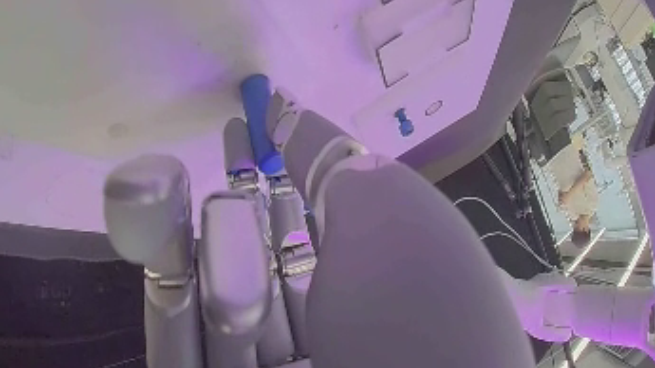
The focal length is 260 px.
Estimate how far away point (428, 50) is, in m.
0.150
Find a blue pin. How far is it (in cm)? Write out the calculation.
Position in the image: (257, 120)
Edge pixels: (253, 74), (270, 177)
Size in the image = √((270 - 253)² + (177 - 74)²) = 104 px
Real size ≈ 5.0 cm
Depth = focal length × real size / size in the image = 260 × 5.0 / 104 = 12.5 cm
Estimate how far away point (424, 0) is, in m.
0.119
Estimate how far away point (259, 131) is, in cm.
12.6
